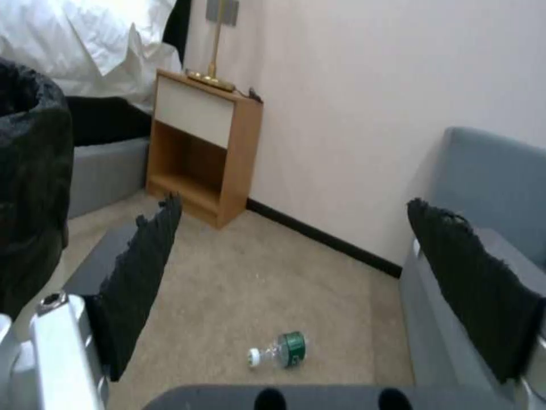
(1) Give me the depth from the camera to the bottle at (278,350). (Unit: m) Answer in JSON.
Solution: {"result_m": 0.705}
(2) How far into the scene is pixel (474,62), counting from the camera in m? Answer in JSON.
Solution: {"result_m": 1.131}
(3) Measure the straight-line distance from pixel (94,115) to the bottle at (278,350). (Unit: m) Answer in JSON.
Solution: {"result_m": 0.902}
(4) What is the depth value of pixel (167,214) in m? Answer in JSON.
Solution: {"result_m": 0.113}
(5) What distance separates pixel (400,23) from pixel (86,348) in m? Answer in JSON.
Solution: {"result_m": 1.417}
